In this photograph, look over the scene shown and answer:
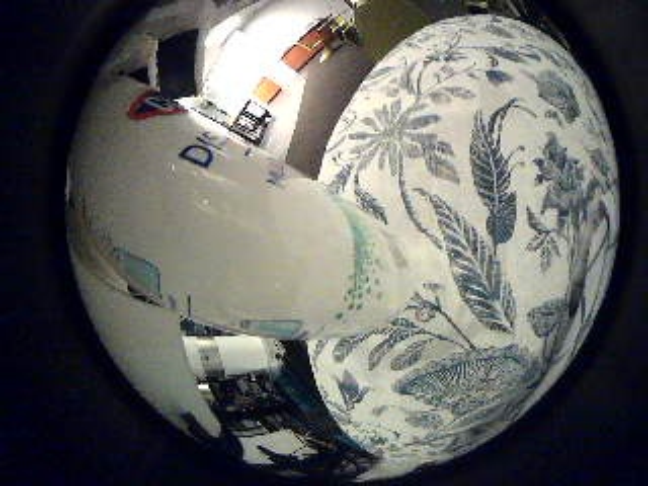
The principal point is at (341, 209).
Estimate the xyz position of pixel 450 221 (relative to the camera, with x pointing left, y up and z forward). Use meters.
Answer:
(-0.077, -0.013, 0.095)

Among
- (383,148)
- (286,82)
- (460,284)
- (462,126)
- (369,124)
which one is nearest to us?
(460,284)

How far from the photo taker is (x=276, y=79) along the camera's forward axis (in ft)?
9.686

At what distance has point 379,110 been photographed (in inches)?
6.55

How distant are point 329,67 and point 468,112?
12.026ft

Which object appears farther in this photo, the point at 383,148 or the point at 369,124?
the point at 369,124

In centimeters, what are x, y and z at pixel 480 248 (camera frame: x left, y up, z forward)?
(-9.2, -2.9, 7.7)

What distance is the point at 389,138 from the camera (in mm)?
147

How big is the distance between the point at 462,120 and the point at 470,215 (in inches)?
3.40

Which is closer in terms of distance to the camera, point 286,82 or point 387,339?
point 387,339

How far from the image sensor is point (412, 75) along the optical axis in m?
0.149

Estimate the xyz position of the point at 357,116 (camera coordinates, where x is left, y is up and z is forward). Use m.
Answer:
(-0.018, 0.118, 0.187)

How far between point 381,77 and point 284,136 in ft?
8.748

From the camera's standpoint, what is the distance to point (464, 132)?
100mm

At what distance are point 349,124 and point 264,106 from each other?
13.648ft

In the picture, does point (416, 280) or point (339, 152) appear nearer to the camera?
point (416, 280)

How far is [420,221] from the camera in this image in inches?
4.29

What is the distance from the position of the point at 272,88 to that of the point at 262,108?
24.77 inches

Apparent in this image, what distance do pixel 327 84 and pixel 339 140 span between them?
2.987 metres

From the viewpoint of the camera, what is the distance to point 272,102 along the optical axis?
3.250 m

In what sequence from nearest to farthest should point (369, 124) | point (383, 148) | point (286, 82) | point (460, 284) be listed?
point (460, 284) < point (383, 148) < point (369, 124) < point (286, 82)

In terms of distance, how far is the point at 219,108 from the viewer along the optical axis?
2.405 metres

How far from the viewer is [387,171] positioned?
5.47 inches
